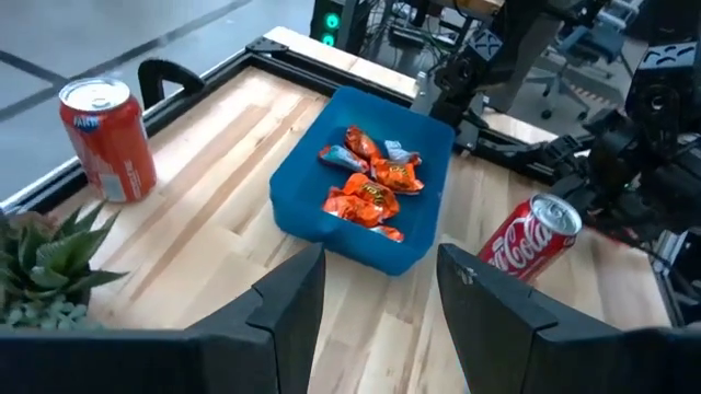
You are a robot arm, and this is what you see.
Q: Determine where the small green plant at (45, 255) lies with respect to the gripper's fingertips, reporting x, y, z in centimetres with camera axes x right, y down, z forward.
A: (-21.9, 1.9, 12.9)
